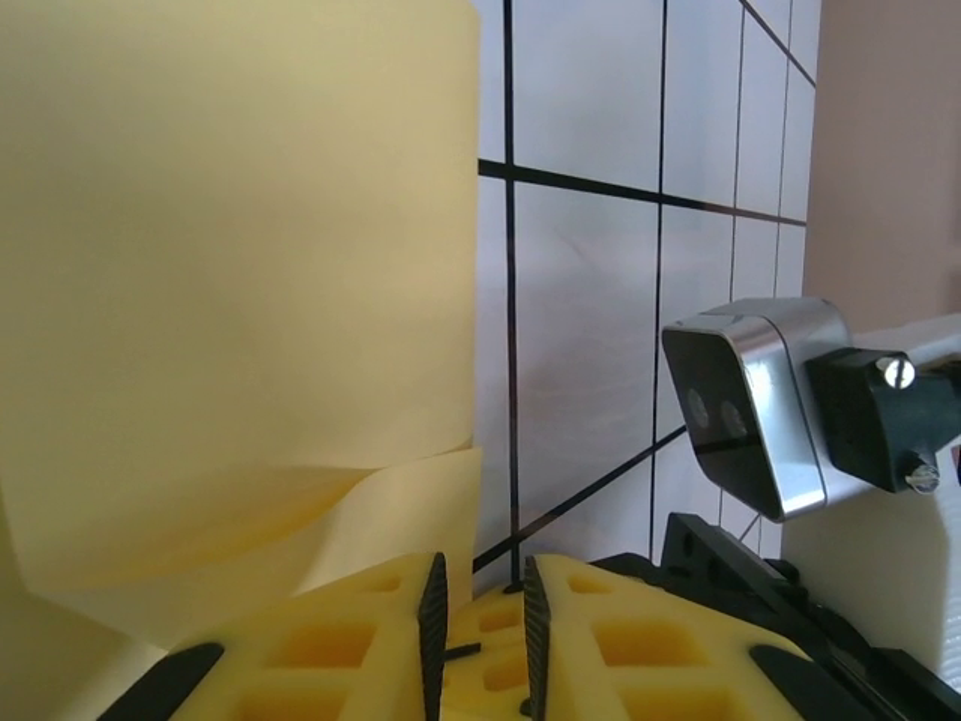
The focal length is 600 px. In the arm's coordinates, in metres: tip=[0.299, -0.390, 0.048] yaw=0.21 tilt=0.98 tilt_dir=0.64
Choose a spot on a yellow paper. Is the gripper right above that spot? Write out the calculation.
Yellow paper: pixel (237, 181)
Where the gripper would land: (331, 526)
Gap right in the image ≈ -0.017 m
Gap up in the image ≈ 0.063 m
Image right, in the arm's axes = (cos(yaw), sin(yaw)) = (cos(0.21), sin(0.21)) = (0.978, 0.208)
Image up, in the arm's axes = (-sin(yaw), cos(yaw)) = (-0.208, 0.978)
Move = gap right × image right + gap up × image up = -0.017 × (0.978, 0.208) + 0.063 × (-0.208, 0.978) = (-0.030, 0.058) m
Target = tip + move = (0.299, -0.390) + (-0.030, 0.058) = (0.269, -0.332) m
Length of the move = √((-0.030)² + 0.058²) = 0.065 m
Lined up (within 0.02 m)? 0.065 ≥ 0.02, so no
